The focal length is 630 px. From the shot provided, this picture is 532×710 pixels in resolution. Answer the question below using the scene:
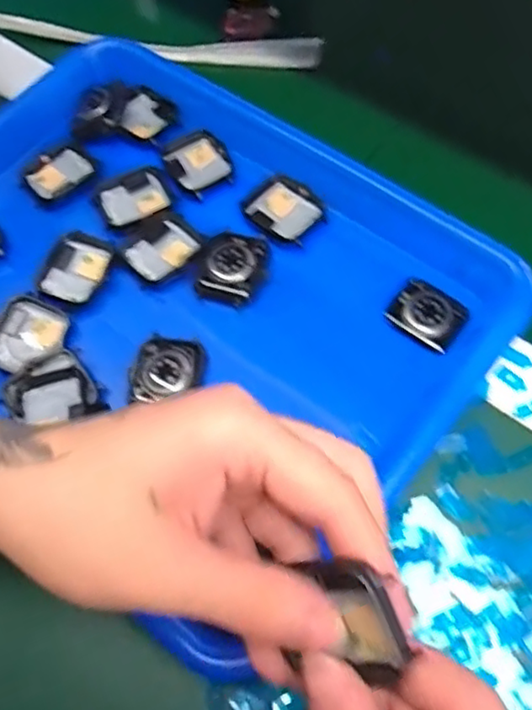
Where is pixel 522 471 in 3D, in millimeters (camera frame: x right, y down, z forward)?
(123, 56, 306)

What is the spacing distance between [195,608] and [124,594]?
0.02m

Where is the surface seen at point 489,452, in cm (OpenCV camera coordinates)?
(10.9, 4.8, 31.1)

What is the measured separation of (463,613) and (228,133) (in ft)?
0.98

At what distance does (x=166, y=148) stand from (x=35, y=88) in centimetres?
9.3

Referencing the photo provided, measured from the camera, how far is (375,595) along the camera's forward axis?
0.18 m

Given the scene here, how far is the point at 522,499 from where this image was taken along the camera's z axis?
0.30 m

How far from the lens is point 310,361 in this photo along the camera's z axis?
34.2cm

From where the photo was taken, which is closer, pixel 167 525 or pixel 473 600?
pixel 167 525

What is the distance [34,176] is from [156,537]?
0.29 m

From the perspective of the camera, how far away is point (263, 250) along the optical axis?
0.36 metres

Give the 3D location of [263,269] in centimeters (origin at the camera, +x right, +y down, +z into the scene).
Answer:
(-0.2, -4.7, 35.0)

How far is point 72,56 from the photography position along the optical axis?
412 millimetres

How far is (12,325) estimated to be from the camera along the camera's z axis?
0.35m

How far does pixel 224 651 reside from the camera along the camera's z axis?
0.863ft

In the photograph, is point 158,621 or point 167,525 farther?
point 158,621

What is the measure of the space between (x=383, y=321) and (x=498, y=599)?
14.5 centimetres

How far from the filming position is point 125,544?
18.0 cm

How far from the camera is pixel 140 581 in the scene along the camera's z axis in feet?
0.59

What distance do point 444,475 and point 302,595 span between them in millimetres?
147

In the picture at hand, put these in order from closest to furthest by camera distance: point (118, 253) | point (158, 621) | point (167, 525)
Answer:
point (167, 525) → point (158, 621) → point (118, 253)

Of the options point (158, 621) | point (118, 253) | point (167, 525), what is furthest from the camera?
point (118, 253)

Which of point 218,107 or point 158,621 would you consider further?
point 218,107
